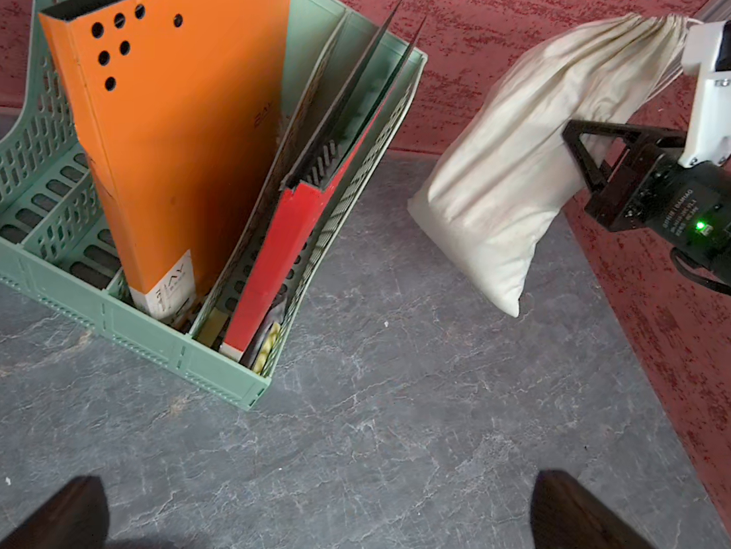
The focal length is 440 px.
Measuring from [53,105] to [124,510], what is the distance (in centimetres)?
37.9

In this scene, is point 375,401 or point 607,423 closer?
point 375,401

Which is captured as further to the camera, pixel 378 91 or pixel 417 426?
pixel 417 426

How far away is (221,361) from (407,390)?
0.253 metres

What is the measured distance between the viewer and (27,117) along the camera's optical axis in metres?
0.396

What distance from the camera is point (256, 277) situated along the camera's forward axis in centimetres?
29.5

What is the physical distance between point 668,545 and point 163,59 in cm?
77.4

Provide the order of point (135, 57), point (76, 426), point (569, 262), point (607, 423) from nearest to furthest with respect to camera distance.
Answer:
1. point (135, 57)
2. point (76, 426)
3. point (607, 423)
4. point (569, 262)

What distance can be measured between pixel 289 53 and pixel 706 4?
0.672 metres

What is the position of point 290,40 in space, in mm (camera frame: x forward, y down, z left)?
(424, -219, 76)

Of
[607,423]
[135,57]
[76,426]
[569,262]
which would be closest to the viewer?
[135,57]

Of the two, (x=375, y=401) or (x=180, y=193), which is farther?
(x=375, y=401)

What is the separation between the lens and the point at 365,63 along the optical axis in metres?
0.390

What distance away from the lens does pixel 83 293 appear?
0.371m

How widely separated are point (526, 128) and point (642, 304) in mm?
561

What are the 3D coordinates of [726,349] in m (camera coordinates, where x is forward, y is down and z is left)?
(0.745, 0.102, -0.537)

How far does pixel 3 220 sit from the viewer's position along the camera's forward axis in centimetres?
42.8

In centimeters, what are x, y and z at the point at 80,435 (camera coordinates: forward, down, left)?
(38.9, 13.6, 26.0)

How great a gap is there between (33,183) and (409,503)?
0.529 meters

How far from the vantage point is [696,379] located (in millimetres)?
780

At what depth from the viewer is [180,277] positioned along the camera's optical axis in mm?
416

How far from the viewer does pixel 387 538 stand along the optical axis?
47.7 centimetres

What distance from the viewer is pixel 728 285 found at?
0.326 meters
